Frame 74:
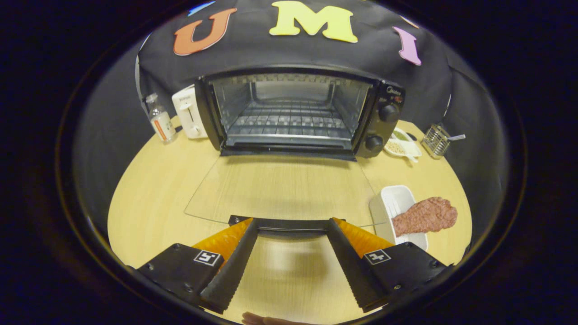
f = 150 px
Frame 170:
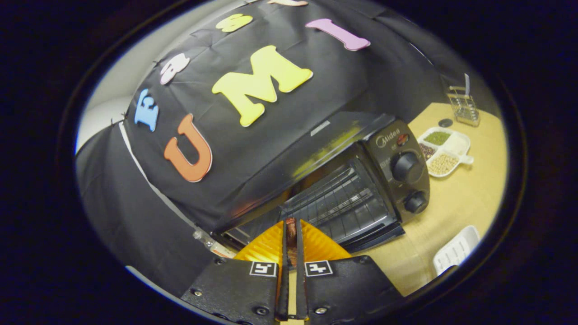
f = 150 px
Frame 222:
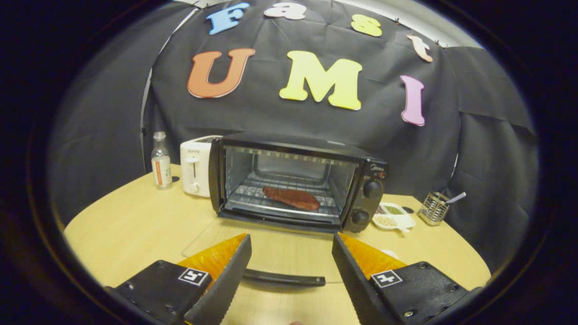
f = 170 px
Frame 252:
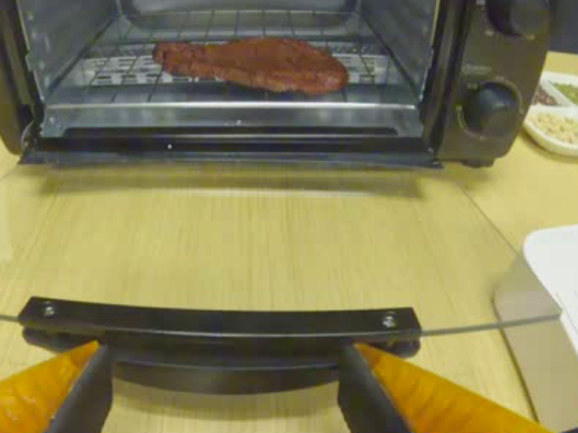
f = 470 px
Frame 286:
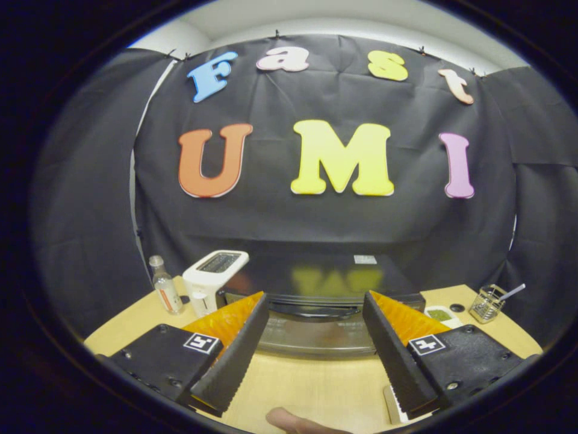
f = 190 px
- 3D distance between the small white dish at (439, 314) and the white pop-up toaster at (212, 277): 59cm
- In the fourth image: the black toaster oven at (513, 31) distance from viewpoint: 22cm
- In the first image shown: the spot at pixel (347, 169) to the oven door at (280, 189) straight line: 14cm
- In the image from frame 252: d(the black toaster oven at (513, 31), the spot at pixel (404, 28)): 9cm
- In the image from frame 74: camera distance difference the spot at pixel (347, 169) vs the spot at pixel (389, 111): 10cm
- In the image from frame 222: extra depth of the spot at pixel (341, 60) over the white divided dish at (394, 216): 21cm
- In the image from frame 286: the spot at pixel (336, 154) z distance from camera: 60cm
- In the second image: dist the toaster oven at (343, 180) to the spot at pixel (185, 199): 78cm
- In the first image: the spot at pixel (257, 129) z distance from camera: 29cm
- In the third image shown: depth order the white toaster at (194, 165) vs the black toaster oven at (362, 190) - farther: the white toaster
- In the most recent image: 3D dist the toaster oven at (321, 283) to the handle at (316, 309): 8cm
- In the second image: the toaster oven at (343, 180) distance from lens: 34cm
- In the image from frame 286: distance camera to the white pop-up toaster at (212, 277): 38cm
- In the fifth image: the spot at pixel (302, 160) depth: 61cm
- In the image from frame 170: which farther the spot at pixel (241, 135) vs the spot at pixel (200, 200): the spot at pixel (200, 200)
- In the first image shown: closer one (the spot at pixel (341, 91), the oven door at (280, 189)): the oven door at (280, 189)
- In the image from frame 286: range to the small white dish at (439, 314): 33cm
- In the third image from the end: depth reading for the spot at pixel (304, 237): 30cm
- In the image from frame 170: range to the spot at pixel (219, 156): 54cm
